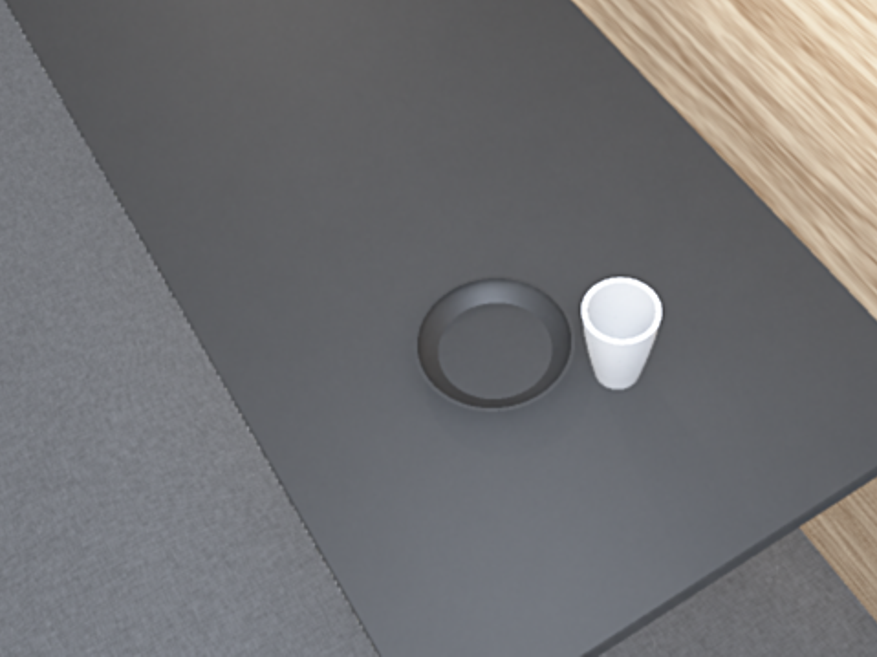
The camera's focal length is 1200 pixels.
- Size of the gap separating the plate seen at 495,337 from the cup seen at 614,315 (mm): 18
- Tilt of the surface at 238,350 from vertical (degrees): 90
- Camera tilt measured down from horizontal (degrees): 56
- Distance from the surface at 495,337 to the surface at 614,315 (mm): 133
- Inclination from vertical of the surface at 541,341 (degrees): 89
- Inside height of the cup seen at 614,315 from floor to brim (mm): 104
